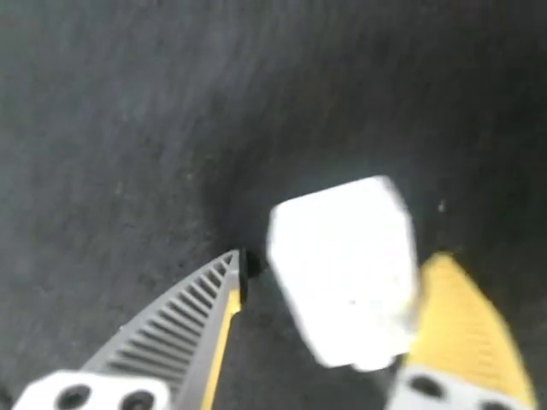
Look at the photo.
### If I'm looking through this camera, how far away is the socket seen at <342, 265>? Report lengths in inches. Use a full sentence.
In camera coordinates, the socket seen at <342, 265> has a depth of 4.0 inches.

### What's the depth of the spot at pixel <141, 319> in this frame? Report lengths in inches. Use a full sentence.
The estimated depth of the spot at pixel <141, 319> from the camera is 3.6 inches.

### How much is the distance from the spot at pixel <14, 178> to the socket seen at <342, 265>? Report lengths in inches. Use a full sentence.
The estimated distance from the socket seen at <342, 265> to the spot at pixel <14, 178> is 3.5 inches.

